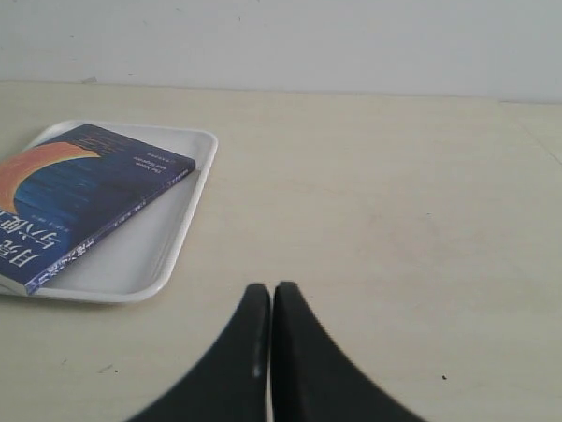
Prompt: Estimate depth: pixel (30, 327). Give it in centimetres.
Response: The depth of pixel (30, 327) is 31.4 centimetres.

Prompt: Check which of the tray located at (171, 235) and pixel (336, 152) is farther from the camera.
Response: As for the tray located at (171, 235) and pixel (336, 152), the farther away is pixel (336, 152).

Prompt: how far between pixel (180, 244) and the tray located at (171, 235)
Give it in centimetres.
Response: The 3D distance between pixel (180, 244) and the tray located at (171, 235) comes to 1.7 centimetres.

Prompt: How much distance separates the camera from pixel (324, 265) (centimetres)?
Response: Seen from the camera, pixel (324, 265) lies at a depth of 37.7 centimetres.

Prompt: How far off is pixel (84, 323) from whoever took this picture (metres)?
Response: The distance from the camera to pixel (84, 323) is 0.319 metres.

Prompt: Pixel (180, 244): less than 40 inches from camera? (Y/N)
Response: Y

